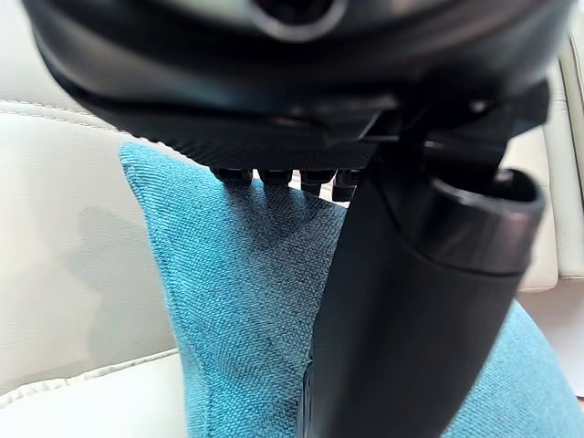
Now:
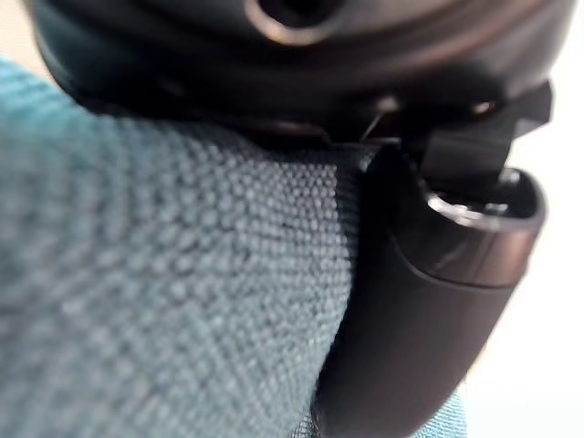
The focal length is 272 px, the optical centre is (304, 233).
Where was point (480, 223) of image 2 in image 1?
moved
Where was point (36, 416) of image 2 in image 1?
out of view
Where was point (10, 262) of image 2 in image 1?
out of view
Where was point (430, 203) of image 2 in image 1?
moved
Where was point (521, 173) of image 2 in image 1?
on the gripper
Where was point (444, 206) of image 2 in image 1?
moved
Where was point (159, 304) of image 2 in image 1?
out of view
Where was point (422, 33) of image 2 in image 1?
moved
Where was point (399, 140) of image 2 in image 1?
on the gripper
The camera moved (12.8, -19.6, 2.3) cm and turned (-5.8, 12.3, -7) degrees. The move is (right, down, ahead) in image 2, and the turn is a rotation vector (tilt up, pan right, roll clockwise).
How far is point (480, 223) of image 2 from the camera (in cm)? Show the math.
Same point in image 1: it moved, so can't triangulate
Depth ≈ 5.1 cm
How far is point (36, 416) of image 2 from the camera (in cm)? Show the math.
Same point in image 1: out of view, so can't triangulate
Depth ≈ 3.6 cm
